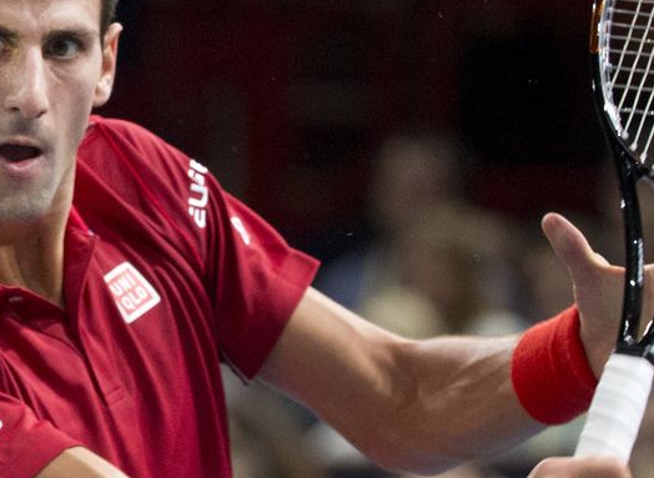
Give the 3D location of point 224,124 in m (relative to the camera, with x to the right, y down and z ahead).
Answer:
(-0.40, -0.45, 16.11)

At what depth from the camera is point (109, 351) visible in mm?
6418

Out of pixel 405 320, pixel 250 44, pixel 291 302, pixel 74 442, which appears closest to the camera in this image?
pixel 74 442

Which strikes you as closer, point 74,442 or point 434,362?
point 74,442

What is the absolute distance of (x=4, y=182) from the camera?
19.8 ft

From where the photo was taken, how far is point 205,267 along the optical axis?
693cm

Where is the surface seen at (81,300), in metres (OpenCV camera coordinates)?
(-0.38, 0.09, 6.44)

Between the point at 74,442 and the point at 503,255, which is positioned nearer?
the point at 74,442

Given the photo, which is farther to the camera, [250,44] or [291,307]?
[250,44]

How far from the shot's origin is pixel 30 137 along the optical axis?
6.01 meters

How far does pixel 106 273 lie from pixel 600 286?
0.78 m

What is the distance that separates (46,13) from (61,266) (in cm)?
60

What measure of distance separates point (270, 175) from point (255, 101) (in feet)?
0.96

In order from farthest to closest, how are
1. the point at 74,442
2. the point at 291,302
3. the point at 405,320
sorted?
the point at 405,320 → the point at 291,302 → the point at 74,442

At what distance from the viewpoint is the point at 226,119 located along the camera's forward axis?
16.1m

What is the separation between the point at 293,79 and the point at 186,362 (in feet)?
36.0

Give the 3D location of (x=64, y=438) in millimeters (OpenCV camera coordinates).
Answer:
(-371, 282, 5872)

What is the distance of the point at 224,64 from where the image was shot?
16152 mm

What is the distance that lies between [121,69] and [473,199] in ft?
4.73

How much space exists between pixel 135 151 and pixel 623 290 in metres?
0.98

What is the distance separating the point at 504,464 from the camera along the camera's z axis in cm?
1283

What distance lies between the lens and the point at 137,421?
6.37 meters

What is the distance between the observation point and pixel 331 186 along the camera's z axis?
16.8 m
